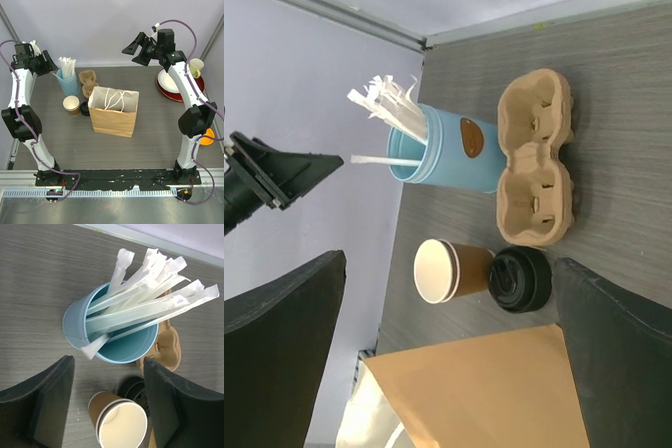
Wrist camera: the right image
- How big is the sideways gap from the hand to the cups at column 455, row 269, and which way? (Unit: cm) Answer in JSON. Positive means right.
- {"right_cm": 0.3}
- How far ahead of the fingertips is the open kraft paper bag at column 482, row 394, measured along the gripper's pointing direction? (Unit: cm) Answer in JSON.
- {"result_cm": 0.9}
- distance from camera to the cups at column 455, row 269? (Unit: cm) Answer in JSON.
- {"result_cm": 50.5}
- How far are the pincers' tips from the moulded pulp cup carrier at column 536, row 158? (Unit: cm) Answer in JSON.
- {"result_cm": 33.7}
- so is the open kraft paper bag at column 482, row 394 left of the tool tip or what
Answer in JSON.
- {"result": false}
